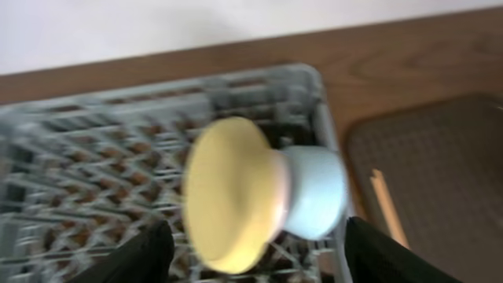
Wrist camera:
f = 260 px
### Does the light blue bowl @ (318, 192) measure less than 4 inches in width? Write 1 for yes and 0 for no.
1

### If the light blue bowl @ (318, 192) were picked up and set down at the yellow plate @ (231, 178), which way would it have moved across the image: left or right?
left

